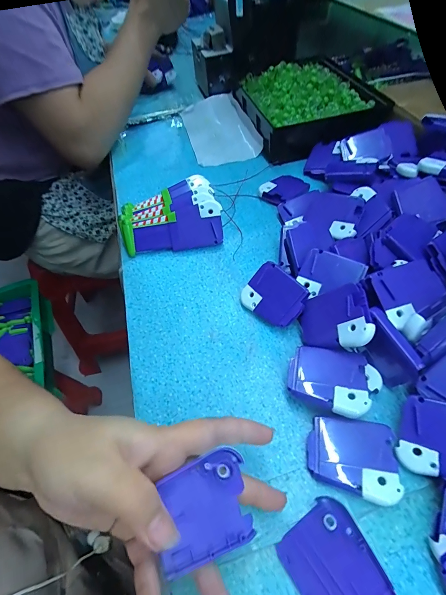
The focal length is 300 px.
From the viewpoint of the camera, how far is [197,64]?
0.58 m

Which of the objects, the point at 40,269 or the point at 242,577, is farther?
the point at 40,269

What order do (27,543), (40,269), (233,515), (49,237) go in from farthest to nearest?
(40,269)
(49,237)
(27,543)
(233,515)

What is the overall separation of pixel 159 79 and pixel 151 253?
0.50 m

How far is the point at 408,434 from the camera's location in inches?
8.81

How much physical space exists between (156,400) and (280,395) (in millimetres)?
110

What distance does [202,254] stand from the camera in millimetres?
367

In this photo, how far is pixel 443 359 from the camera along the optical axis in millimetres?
239

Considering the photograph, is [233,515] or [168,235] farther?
[168,235]

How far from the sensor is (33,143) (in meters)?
0.49

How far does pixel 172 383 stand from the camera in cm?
27.8

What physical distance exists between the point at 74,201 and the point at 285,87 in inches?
17.50

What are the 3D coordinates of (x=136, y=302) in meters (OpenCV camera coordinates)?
(-0.096, 0.005, 0.337)

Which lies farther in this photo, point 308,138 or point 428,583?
point 308,138

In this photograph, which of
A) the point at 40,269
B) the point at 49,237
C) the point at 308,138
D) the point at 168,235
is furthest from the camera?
the point at 40,269

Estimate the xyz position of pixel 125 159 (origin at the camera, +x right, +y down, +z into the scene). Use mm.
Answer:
(-163, -230, 504)

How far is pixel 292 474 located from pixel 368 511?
0.179 ft

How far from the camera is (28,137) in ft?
1.57

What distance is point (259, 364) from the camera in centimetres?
28.1

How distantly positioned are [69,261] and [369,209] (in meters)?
0.59

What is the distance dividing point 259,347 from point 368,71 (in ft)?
2.19

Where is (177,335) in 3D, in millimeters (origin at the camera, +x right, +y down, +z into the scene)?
(-46, 39, 309)

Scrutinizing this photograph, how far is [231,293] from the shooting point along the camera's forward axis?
33.4 centimetres
